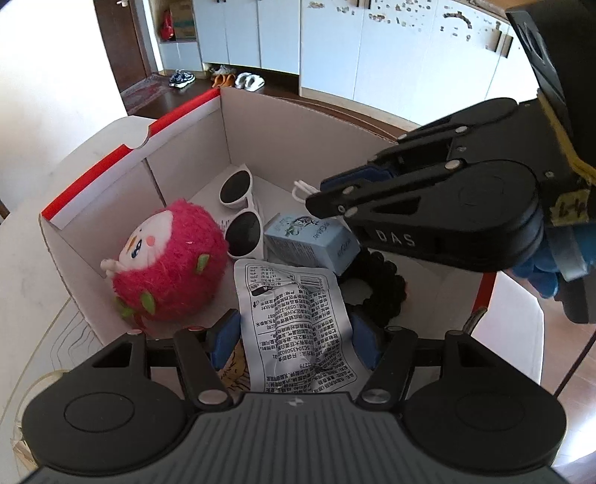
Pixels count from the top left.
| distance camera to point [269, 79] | 1978 mm |
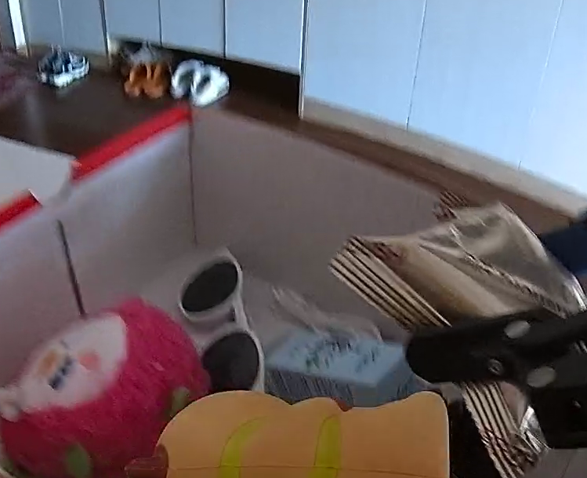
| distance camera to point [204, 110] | 327 mm |
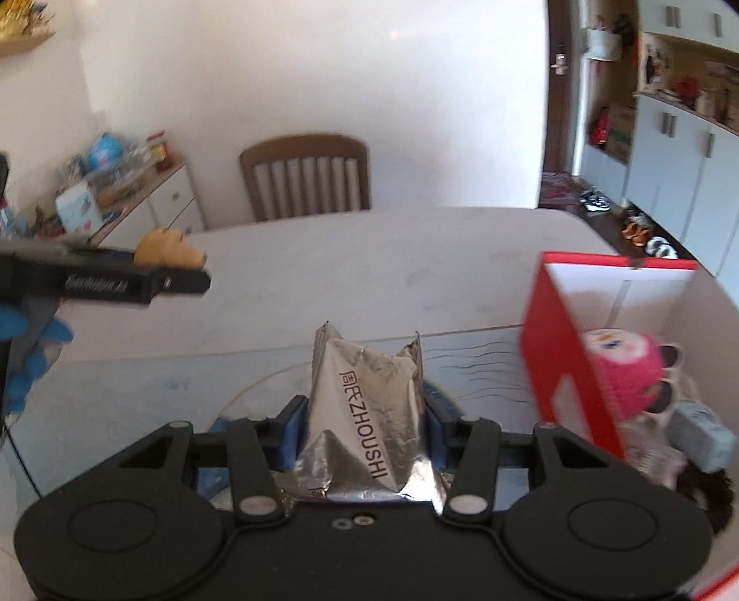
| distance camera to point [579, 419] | 190 mm |
